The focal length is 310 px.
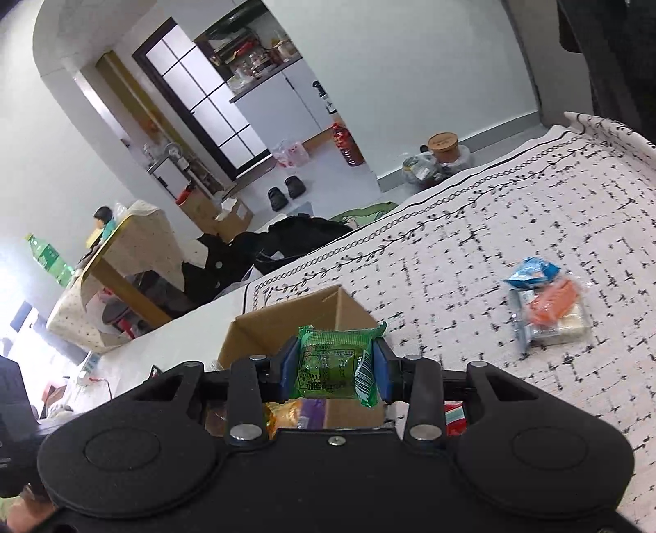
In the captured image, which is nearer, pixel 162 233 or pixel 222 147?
pixel 162 233

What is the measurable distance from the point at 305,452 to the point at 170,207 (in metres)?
1.967

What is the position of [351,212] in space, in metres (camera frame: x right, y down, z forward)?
(0.070, -0.282, 1.491)

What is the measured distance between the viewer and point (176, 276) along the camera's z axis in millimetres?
1278

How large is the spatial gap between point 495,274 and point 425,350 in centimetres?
11.7

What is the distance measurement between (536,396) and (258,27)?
3173mm

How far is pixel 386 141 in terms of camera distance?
1.336 m

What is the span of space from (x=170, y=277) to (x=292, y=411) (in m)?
1.224

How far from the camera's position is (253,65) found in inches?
82.85

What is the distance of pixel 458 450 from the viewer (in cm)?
4.8

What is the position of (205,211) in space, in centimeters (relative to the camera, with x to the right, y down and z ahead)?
(-90.8, -40.6, 196.1)

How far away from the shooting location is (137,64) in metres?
2.134

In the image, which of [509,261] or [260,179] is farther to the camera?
[260,179]

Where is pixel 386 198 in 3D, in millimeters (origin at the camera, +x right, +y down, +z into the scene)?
(235, -342, 1425)

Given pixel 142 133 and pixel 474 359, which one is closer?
pixel 474 359

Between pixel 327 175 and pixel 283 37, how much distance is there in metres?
1.555

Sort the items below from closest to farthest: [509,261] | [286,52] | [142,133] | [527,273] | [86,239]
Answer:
[527,273]
[509,261]
[86,239]
[286,52]
[142,133]

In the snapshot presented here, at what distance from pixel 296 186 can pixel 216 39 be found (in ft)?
5.892

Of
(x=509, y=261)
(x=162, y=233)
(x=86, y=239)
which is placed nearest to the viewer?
(x=509, y=261)

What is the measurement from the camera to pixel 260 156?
3.057 meters

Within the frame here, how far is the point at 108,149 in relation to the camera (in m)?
1.289

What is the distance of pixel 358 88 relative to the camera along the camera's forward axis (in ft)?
3.811

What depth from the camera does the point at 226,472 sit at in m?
0.044
